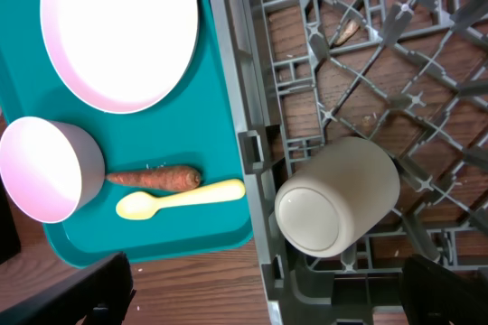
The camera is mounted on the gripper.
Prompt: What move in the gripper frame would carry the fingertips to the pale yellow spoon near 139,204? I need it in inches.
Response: left by 5.7 inches, down by 4.4 inches, forward by 8.3 inches

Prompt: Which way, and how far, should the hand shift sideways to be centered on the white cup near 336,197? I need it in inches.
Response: right by 1.6 inches

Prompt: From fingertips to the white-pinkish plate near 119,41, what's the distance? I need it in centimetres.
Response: approximately 31.5 centimetres

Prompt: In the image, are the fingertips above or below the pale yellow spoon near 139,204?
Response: below

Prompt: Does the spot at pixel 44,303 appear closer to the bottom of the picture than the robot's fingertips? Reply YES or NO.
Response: YES

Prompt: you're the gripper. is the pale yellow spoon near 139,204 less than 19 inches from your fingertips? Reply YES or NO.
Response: YES

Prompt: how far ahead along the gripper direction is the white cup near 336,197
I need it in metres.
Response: approximately 0.076 metres

